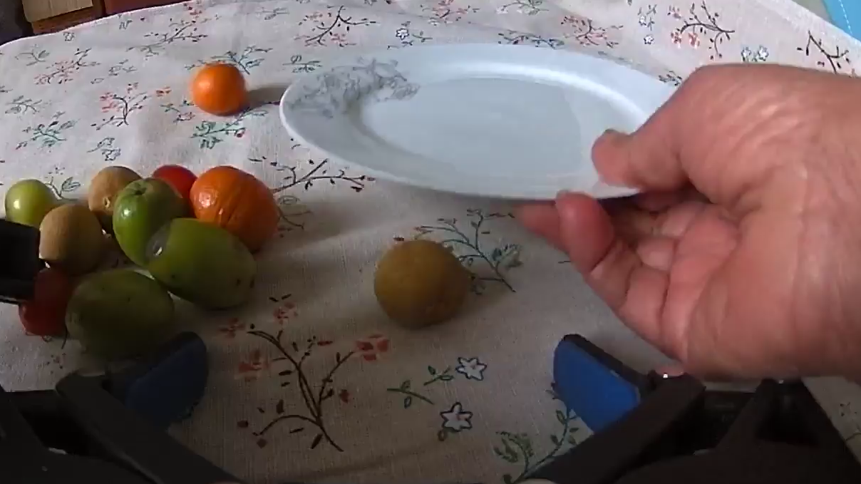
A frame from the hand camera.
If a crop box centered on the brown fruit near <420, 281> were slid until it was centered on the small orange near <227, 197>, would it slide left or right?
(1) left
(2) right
1
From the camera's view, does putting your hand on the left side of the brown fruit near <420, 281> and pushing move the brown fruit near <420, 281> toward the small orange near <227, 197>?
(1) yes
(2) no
2
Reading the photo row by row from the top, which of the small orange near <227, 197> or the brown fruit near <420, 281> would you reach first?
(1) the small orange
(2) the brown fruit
1
